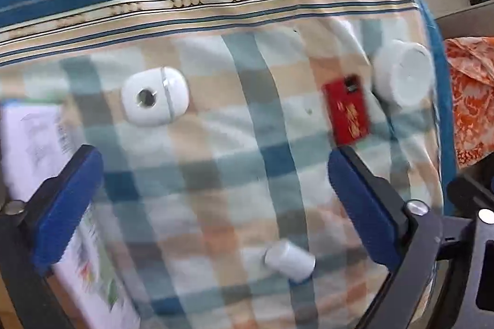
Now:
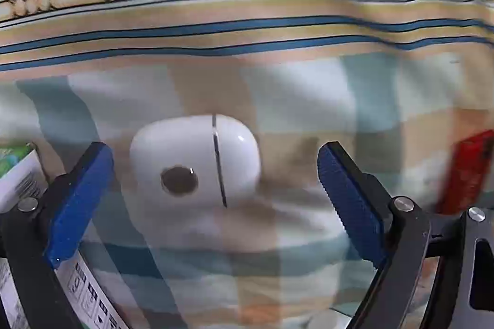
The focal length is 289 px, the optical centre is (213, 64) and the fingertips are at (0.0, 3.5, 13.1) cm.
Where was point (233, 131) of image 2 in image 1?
[172, 75]
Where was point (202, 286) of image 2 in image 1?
[168, 206]
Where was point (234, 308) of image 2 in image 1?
[197, 232]
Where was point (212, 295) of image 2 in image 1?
[177, 217]
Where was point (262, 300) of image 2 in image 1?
[218, 223]
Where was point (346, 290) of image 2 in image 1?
[285, 215]
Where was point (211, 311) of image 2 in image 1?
[179, 237]
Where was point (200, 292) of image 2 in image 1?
[167, 213]
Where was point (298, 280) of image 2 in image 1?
[238, 196]
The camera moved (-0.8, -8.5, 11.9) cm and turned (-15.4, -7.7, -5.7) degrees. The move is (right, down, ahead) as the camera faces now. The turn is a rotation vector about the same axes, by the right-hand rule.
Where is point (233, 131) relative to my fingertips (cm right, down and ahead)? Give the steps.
Same point in image 1: (172, 75)
Lens distortion: small
With the camera's turn undone = (172, 75) rotated by (15.4, 7.7, 5.7) degrees = (214, -6)
Disparity in y = -6 − 131 = -137 px
Pixels from centre = -6 − 64 = -70 px
Depth = (focal length × move down − pixels from centre × move ahead) ÷ disparity = (289 × (-8.5) − (-70) × 11.9) ÷ (-137) = (-2456.5 − (-833)) ÷ (-137) = -1623.5 ÷ (-137) = 11.9 cm
Right of the camera = (x − centre x) × depth ÷ focal length = (233 − 213) × 11.9 ÷ 289 = 0.8 cm
Down from the camera = (y − centre y) × depth ÷ focal length = (131 − 64) × 11.9 ÷ 289 = 2.8 cm
Offset = (right, down, depth) − fingertips = (0.8, 2.8, 11.9) − (0.0, 3.5, 13.1) = (0.8, -0.7, -1.2) cm
If I closed now, would that point be between the fingertips? yes
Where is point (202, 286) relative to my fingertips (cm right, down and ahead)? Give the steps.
Same point in image 1: (168, 206)
Lens distortion: too large to triangulate
Depth ≈ 14.4 cm
Right of the camera ≈ -0.7 cm
Down from the camera ≈ 14.1 cm
Offset = (right, down, depth) − fingertips = (-0.7, 14.1, 14.4) − (0.0, 3.5, 13.1) = (-0.7, 10.6, 1.3) cm
If I closed now, would that point be between the fingertips? no
